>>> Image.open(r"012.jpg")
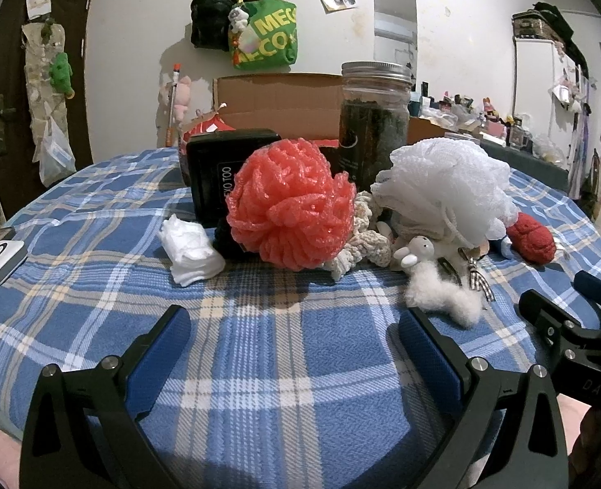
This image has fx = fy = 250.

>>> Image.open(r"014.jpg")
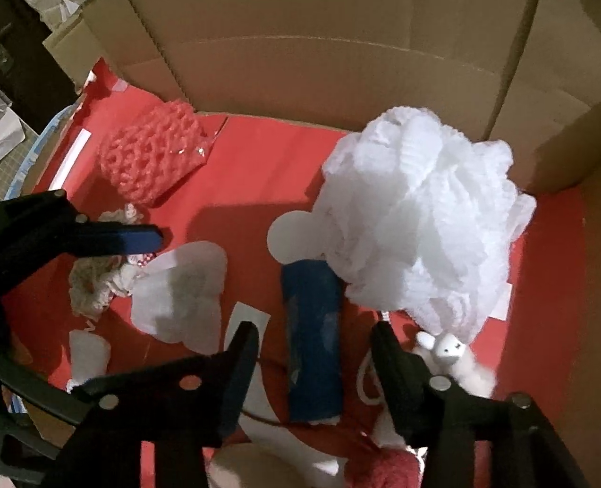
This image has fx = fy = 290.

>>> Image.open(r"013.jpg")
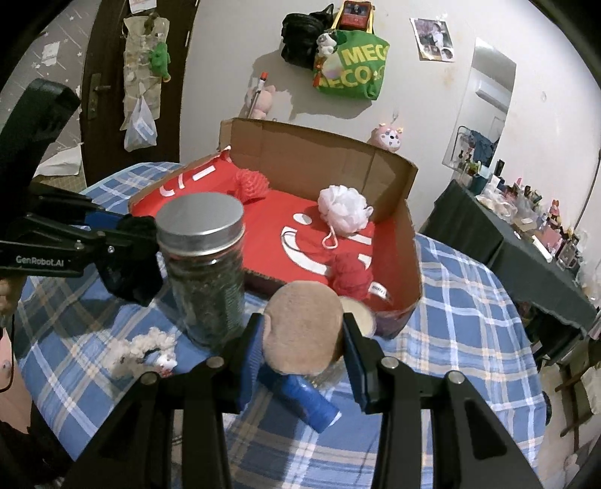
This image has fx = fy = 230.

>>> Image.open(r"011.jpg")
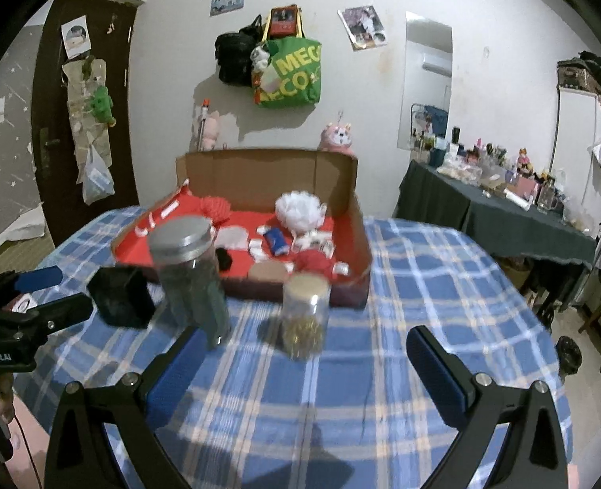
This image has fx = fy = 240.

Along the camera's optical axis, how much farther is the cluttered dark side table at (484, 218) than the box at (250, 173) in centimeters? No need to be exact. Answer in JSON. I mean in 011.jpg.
{"result_cm": 19}
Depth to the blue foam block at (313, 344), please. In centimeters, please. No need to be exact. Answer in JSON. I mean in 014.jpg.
{"result_cm": 12}
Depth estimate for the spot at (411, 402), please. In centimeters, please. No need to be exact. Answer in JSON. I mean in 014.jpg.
{"result_cm": 7}
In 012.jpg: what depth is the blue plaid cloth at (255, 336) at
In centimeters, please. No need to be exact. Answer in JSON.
{"result_cm": 10}
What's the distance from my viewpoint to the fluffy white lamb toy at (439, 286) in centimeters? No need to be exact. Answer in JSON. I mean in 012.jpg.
{"result_cm": 11}
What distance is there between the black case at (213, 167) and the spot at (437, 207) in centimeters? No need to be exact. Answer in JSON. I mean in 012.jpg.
{"result_cm": 15}
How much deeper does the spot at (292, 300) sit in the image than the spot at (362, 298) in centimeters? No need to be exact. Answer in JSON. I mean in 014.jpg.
{"result_cm": 3}
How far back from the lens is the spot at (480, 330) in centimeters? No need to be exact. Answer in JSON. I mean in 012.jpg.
{"result_cm": 10}
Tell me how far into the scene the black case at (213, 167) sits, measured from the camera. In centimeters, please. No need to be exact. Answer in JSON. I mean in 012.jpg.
{"result_cm": 16}
